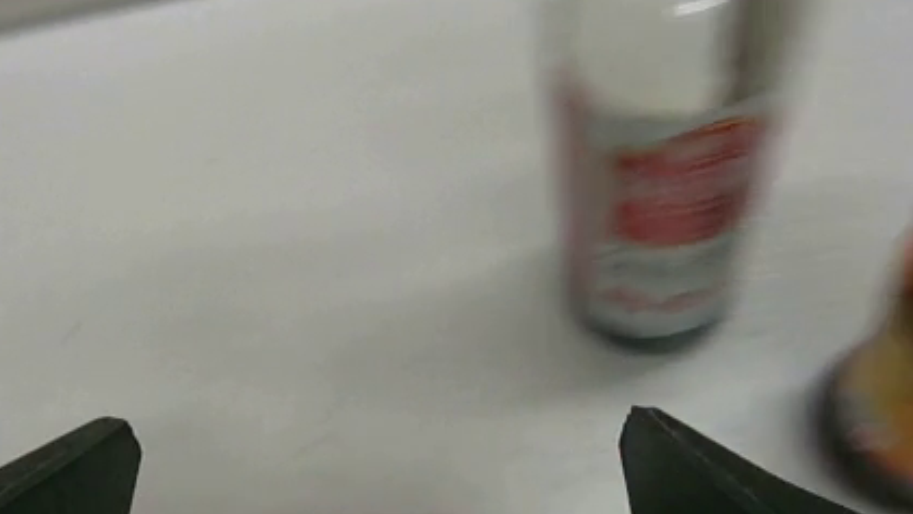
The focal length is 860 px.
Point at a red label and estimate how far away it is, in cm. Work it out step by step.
Position in the image: (677, 189)
Edges: (614, 182), (749, 182)
Size in the image = 749 - 614 = 135 px
Physical size ≈ 3.6 cm
Distance = focal length · physical size / size in the image = 860 · 3.6 / 135 = 22.9 cm
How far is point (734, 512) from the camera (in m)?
0.10
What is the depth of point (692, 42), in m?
0.20
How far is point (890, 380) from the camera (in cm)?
24.6
